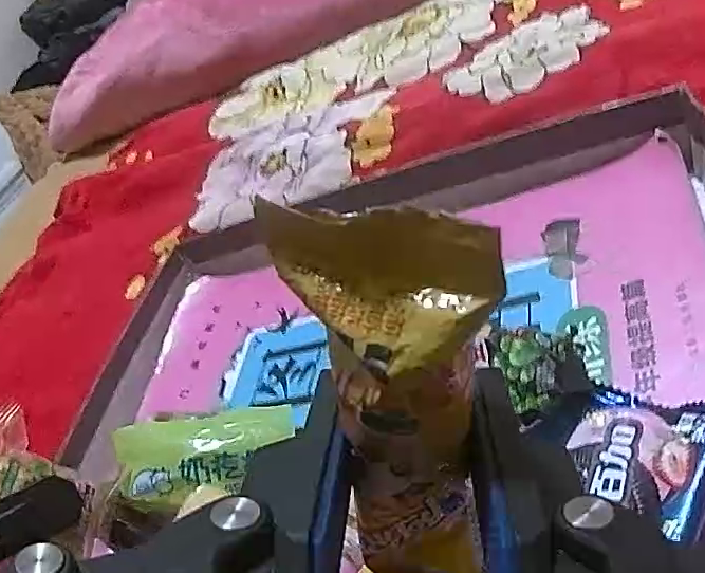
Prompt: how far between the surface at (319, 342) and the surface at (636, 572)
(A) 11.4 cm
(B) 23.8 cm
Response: (B) 23.8 cm

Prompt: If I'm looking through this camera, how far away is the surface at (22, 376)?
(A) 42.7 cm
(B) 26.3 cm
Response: (A) 42.7 cm

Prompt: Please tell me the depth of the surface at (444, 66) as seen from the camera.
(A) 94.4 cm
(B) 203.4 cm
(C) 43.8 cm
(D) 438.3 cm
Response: (C) 43.8 cm

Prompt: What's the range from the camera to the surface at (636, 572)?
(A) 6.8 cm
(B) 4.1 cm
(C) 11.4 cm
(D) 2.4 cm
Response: (A) 6.8 cm

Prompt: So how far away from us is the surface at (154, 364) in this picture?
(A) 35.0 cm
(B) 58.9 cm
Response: (A) 35.0 cm

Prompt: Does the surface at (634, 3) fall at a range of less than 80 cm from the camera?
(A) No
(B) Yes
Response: (B) Yes

